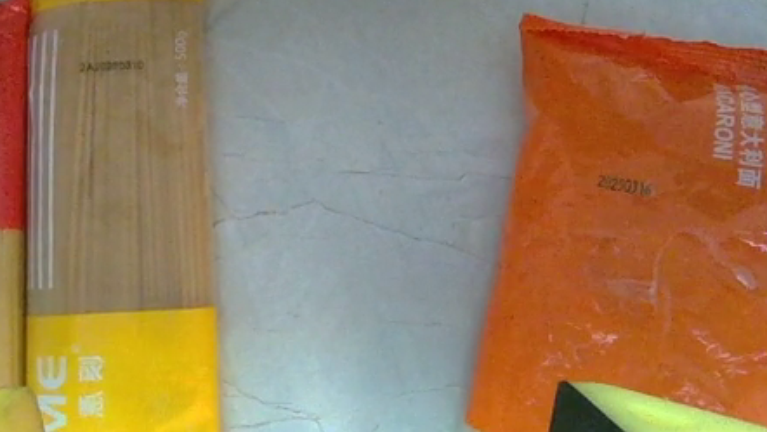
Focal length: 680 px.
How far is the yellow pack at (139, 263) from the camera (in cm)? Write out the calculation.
Actual size ≈ 7.4 cm
Edge pixels: (28, 267), (213, 261)
Size in pixels = √((213 − 28)² + (267 − 261)²) = 185 px
Depth = focal length × actual size / size in pixels = 680 × 7.4 / 185 = 27.2 cm
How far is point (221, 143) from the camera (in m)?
0.295
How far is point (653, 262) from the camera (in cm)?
20.9
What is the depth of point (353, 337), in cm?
27.0
